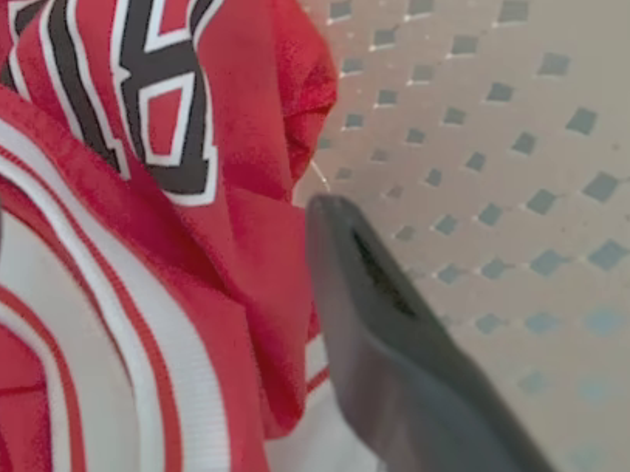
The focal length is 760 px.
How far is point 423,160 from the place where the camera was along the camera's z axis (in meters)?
0.204

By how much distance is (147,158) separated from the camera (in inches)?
5.58

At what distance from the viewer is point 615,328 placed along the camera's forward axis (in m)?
0.162

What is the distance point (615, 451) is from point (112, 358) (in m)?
0.093

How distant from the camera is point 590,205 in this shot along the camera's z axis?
0.168 m

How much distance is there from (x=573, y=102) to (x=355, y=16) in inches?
1.96

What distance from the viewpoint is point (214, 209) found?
5.86 inches

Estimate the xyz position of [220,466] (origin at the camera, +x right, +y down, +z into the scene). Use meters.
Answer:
(-0.017, 0.042, 0.143)

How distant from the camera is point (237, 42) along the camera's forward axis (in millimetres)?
156

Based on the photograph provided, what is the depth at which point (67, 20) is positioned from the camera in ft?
0.449

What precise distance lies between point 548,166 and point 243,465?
0.292 feet

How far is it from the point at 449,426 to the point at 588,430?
0.097 meters

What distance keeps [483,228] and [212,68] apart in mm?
79

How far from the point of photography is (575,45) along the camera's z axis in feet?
0.513

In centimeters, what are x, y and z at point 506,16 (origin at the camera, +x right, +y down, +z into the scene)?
(3.7, -4.4, 16.1)

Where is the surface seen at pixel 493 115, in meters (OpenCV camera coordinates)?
(0.038, -0.027, 0.179)

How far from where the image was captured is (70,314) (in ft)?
0.460

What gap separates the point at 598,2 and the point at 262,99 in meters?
0.065
